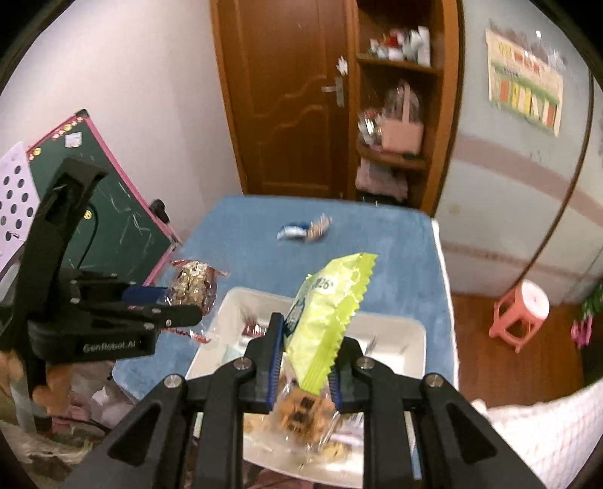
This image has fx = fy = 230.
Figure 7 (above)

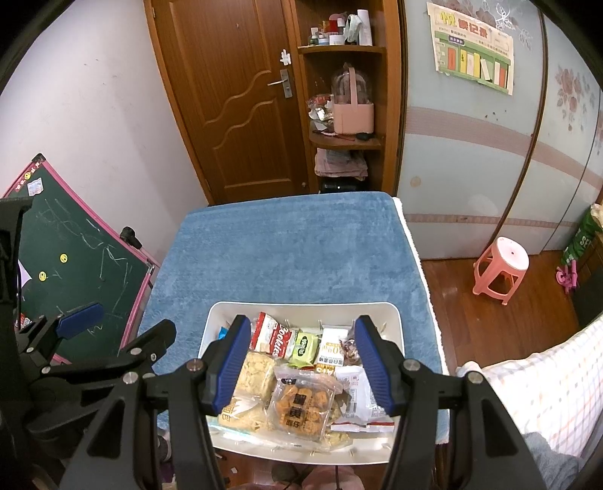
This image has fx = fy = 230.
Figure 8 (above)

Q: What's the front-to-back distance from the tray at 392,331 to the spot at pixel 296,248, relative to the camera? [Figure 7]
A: about 219 millimetres
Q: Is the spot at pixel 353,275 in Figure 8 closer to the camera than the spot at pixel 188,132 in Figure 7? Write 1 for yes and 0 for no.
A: 1
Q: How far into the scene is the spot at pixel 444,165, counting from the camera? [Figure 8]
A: about 788 millimetres
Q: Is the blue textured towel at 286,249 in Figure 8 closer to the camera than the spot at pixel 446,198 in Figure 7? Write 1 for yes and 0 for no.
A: 1
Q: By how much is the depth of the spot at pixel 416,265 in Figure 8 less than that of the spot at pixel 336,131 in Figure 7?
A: 826 millimetres
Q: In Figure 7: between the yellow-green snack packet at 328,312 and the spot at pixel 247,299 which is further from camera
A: the spot at pixel 247,299
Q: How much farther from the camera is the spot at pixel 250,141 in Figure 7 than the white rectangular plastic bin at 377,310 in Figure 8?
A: 1140 millimetres
